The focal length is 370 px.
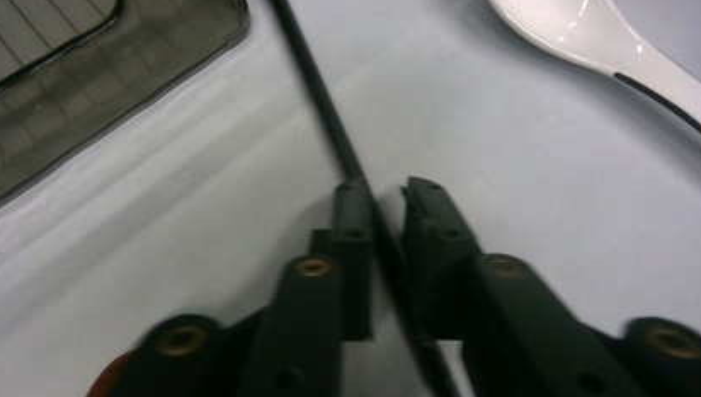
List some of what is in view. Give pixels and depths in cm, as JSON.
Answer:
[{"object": "thin black chopstick", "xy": [320, 96], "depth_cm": 12.6}, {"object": "white ceramic spoon", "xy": [604, 40], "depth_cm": 12.2}]

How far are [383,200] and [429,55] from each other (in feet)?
0.192

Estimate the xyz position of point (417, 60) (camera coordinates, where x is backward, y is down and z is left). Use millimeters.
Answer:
(-131, -49, -24)

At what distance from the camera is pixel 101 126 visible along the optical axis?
0.379ft

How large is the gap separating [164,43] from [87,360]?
10.2 centimetres

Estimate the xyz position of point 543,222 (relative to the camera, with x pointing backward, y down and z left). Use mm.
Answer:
(-114, 7, -60)

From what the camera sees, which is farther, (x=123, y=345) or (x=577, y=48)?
(x=577, y=48)

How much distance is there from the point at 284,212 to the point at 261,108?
0.038 meters

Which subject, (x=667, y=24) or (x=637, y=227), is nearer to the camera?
(x=637, y=227)

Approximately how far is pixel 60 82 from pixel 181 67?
41mm

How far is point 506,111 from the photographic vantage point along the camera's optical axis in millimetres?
126

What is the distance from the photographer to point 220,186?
11.5 centimetres

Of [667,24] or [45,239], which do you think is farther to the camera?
[667,24]

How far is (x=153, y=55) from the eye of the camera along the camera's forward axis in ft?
0.414

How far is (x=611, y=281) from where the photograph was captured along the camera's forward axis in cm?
10.9

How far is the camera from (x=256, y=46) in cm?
13.2

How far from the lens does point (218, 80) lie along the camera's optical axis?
12.7 centimetres

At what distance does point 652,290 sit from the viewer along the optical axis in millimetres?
108
